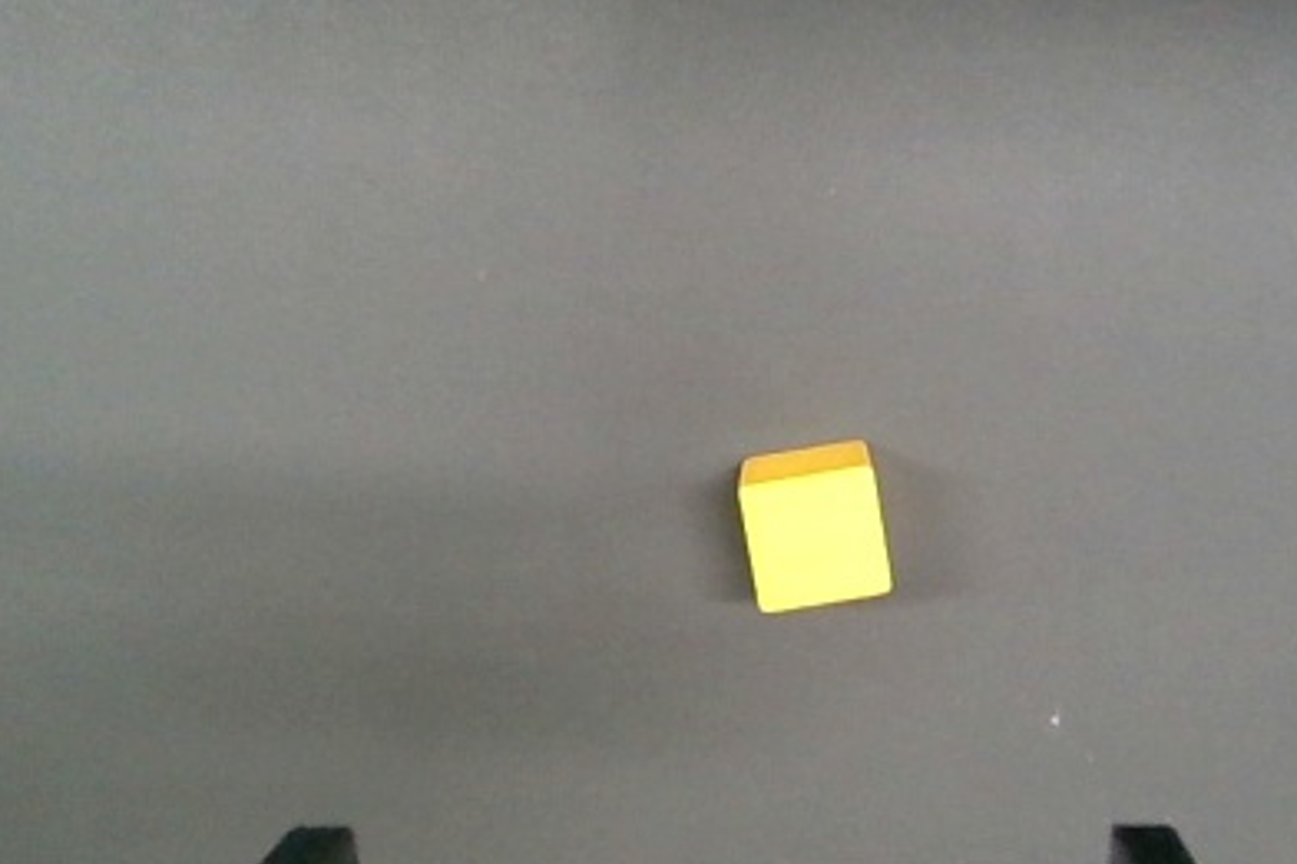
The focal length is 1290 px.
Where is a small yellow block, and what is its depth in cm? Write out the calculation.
Position in the image: (808, 504)
Opposite edges: (801, 452), (826, 602)
Size in the image = √((826 − 801)² + (602 − 452)²) = 152 px
Physical size ≈ 5.7 cm
Depth = focal length × physical size ÷ size in the image = 1290 × 5.7 ÷ 152 = 48.4 cm
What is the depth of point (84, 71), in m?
0.491
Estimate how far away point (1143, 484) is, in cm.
52.4
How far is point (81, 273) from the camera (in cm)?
50.4
